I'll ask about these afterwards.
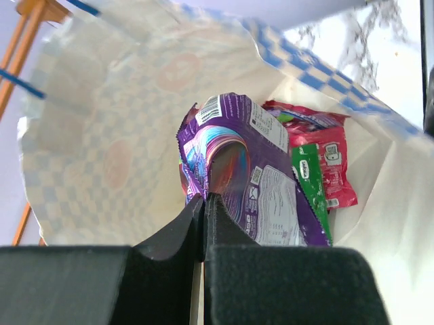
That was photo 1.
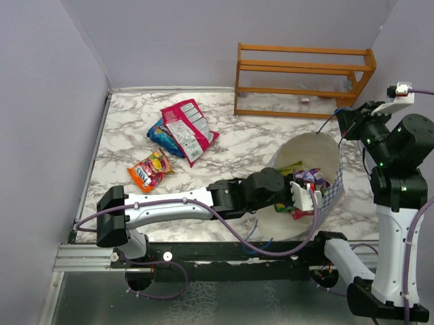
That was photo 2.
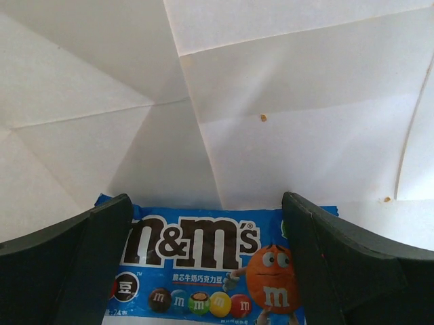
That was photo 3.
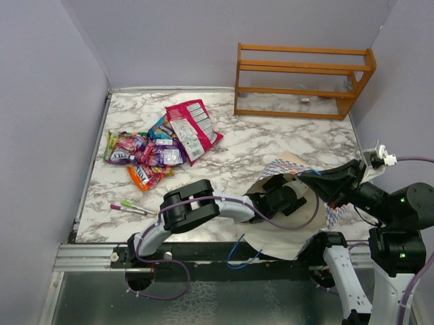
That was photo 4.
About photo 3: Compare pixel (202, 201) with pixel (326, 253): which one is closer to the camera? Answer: Pixel (326, 253)
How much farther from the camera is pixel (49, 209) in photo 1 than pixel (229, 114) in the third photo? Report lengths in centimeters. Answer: 10.3 cm
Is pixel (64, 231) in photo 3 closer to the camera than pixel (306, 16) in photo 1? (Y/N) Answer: Y
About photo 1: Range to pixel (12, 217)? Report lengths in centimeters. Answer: 57.7 cm
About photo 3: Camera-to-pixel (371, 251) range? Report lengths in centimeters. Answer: 6.8 cm
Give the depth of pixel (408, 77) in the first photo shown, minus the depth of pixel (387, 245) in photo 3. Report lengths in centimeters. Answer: 28.6 cm
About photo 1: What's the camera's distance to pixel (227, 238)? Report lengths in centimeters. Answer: 8.2 cm
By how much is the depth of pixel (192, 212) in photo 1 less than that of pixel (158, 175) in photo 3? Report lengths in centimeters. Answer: 4.8 cm
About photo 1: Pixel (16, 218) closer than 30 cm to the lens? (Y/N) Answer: N
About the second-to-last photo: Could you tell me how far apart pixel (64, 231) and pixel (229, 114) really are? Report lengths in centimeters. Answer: 9.0 cm
